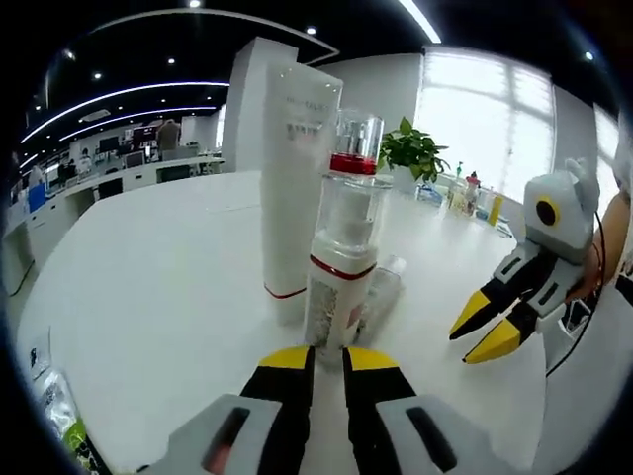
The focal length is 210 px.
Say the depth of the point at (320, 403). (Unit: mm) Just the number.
106
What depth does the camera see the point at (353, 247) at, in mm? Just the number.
85
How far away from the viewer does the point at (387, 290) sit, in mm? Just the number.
179
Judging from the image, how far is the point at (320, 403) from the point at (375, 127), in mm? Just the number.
195
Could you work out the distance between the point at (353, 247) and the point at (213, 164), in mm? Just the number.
2896
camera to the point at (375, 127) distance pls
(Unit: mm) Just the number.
135
